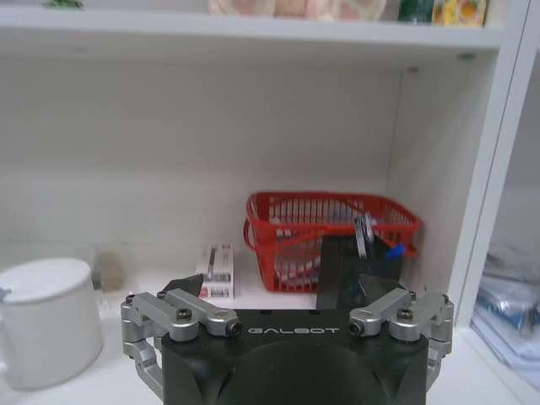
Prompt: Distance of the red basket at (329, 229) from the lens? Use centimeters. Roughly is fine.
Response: 42 cm

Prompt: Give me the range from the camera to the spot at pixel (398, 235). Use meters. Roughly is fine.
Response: 0.46 m

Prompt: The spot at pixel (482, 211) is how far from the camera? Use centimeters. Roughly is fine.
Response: 38 cm

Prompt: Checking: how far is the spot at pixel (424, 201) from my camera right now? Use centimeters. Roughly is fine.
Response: 47 cm

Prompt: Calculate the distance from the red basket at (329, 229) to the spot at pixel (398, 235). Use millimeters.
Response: 110 mm

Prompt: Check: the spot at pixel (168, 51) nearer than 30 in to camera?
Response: yep

